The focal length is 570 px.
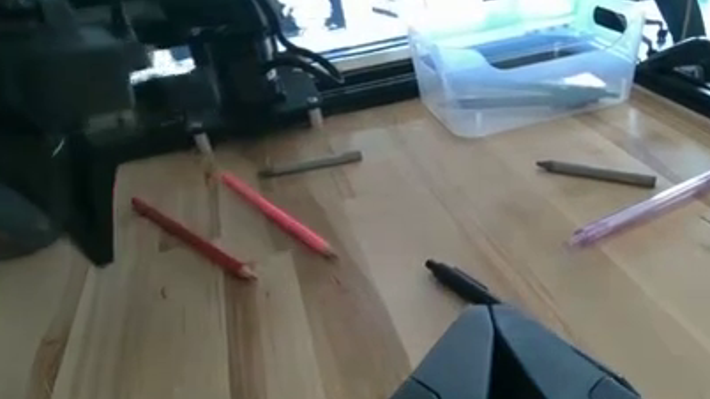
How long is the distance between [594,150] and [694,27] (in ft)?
9.634

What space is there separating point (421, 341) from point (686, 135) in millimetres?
309

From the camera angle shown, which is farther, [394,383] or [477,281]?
[477,281]

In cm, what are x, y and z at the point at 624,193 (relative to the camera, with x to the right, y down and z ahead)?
(19.1, -0.5, 38.3)

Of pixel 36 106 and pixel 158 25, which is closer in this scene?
pixel 36 106

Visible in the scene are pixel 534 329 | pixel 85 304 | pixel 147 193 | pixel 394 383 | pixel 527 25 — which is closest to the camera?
pixel 534 329

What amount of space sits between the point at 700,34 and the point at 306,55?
9.816 feet

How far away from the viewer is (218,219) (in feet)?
1.458

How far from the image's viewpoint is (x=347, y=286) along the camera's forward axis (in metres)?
0.347

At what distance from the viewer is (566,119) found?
0.499 meters

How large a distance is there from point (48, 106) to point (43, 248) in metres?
0.194

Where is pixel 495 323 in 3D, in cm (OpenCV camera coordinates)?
(2.3, 2.1, 9.2)

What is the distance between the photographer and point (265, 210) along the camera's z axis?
437 millimetres

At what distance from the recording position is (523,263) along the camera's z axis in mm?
335

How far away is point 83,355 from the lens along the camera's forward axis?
1.097ft

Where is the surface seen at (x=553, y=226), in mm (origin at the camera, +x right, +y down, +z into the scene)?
(131, 18, 362)

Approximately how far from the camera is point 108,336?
0.346 metres

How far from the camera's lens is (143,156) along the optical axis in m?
0.569

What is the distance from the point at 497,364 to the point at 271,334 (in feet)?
0.833

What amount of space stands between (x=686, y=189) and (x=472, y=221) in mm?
148

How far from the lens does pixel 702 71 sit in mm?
520

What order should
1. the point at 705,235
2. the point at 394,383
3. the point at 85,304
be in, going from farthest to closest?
the point at 85,304, the point at 705,235, the point at 394,383

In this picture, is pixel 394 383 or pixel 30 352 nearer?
pixel 394 383
